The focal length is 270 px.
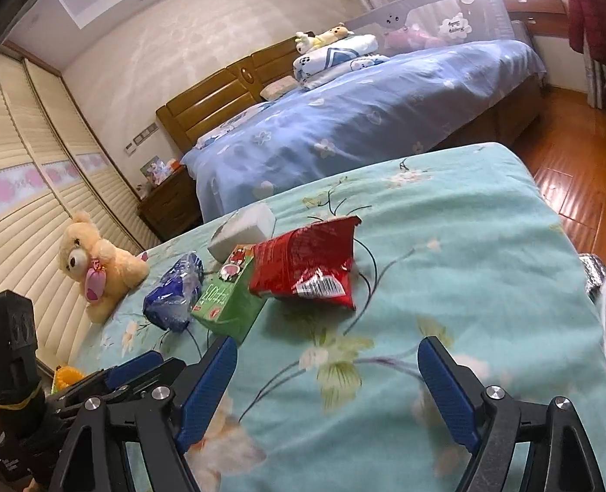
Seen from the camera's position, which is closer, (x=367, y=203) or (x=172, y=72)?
(x=367, y=203)

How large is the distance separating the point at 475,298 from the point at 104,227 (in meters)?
1.658

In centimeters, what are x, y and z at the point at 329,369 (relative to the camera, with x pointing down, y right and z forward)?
(7.2, 1.5, 14.5)

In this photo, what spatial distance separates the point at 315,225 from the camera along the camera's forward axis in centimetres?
17.9

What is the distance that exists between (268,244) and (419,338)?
0.388 ft

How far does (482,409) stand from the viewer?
5.7 centimetres

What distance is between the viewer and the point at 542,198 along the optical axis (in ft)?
0.478

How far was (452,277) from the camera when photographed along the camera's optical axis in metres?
0.146

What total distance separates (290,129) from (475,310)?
19.54 inches

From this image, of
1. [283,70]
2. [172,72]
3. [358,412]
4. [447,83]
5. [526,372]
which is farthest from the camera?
[283,70]

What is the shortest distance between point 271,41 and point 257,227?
264.1 cm

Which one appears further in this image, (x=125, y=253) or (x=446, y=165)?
(x=125, y=253)

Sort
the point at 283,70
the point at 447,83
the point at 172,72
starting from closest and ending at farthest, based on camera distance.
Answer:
the point at 447,83 → the point at 172,72 → the point at 283,70

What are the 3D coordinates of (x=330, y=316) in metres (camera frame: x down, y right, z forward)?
(0.047, 0.018, 0.175)

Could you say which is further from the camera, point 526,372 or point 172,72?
point 172,72

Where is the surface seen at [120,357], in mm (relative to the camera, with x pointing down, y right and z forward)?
(153, -270, 299)

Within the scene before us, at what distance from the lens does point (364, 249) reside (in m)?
0.208

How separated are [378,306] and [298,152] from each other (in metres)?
0.401

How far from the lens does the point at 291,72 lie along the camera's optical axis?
2173 millimetres

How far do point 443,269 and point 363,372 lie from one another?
82mm

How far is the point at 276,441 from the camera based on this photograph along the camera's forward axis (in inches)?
4.91

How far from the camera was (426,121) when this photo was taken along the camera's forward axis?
57.9 cm

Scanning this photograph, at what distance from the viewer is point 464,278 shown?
0.464ft
